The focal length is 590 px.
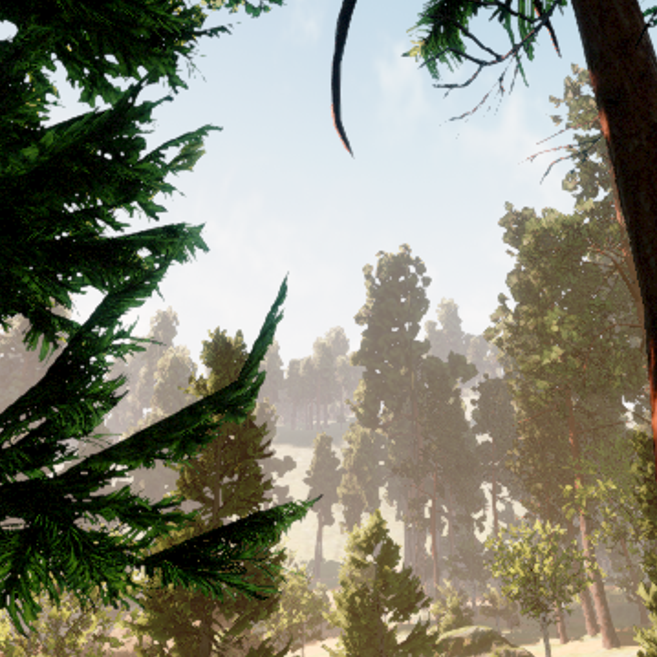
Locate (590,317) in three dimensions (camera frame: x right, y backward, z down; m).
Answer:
(23.23, -49.48, -1.03)

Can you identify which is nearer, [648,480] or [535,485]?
[648,480]

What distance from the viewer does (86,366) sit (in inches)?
131

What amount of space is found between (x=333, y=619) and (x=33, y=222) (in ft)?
134

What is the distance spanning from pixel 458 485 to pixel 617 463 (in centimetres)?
2507

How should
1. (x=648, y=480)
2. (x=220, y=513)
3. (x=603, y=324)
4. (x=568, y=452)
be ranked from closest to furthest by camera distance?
(x=220, y=513), (x=648, y=480), (x=603, y=324), (x=568, y=452)

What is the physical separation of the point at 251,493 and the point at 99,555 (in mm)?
30122

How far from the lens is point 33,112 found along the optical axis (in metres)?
4.75

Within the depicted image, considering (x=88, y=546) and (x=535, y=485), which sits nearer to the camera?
(x=88, y=546)

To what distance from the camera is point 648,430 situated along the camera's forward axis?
72.2 metres

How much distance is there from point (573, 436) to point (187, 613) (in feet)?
135

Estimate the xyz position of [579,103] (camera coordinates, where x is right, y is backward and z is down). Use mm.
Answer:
(27199, -57430, -24306)

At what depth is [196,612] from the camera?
32876 millimetres

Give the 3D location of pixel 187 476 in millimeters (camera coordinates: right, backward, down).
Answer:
(-6747, -32321, 7101)

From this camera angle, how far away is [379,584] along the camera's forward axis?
3906 centimetres

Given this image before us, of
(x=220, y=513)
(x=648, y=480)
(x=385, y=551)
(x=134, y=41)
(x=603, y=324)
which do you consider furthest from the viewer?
(x=603, y=324)

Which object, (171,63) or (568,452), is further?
(568,452)

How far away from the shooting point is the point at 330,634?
87141 millimetres

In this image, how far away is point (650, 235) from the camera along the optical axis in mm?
3863

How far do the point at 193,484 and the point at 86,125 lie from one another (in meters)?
28.5

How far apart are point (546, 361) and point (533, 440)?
53.2 feet

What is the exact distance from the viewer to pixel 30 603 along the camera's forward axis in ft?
8.15

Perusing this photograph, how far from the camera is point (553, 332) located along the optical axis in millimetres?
52074
